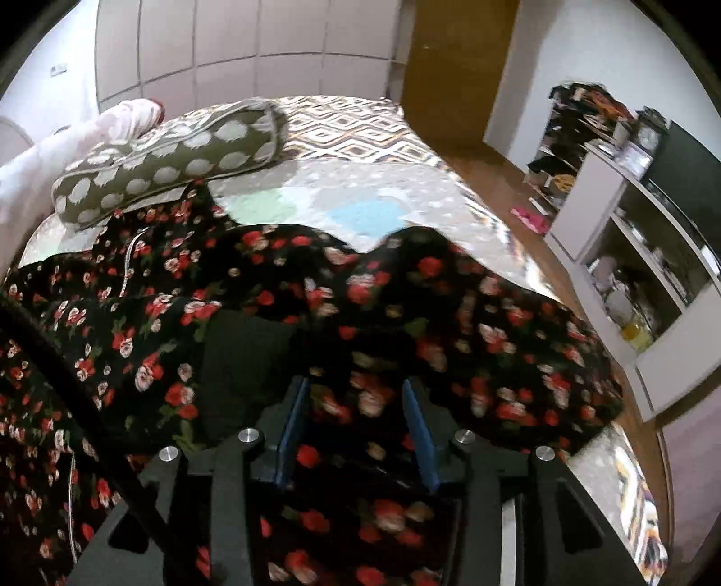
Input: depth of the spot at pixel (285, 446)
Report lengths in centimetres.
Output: 7.5
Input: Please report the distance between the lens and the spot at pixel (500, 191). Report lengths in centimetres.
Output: 172.6
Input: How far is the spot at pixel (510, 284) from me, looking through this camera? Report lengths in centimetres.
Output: 21.3
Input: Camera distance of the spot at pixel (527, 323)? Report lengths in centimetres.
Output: 20.7
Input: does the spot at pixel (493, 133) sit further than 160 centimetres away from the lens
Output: Yes
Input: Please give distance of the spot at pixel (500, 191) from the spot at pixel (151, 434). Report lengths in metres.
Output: 2.224
